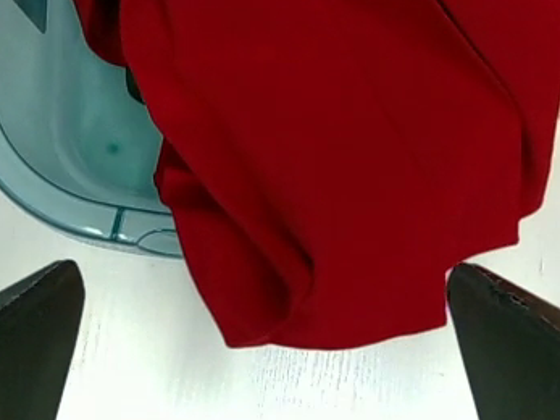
the skirt near (325, 75) depth estimate (centimetres):
29
closest between the surface at (367, 393) and the surface at (397, 42):
surface at (397, 42)
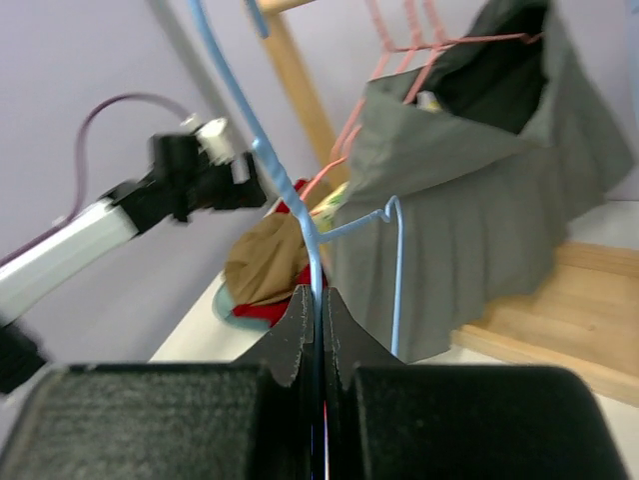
the surface at (371, 88) depth estimate (centimetres):
40
closest between the surface at (245, 89) and the surface at (461, 347):
surface at (461, 347)
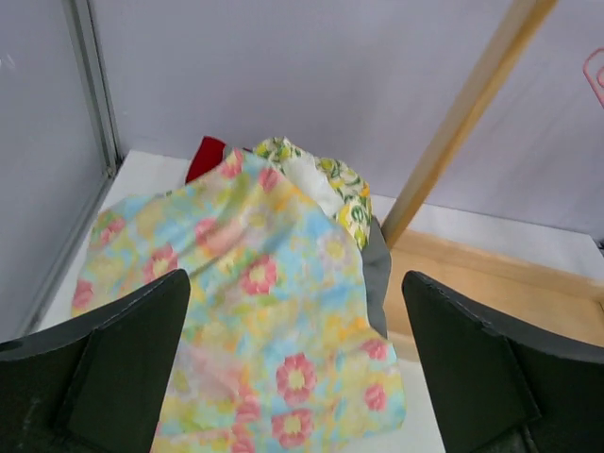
the grey cloth near (377, 274) depth estimate (centimetres):
47
closest between the surface at (46, 436) and the surface at (525, 315):
surface at (46, 436)
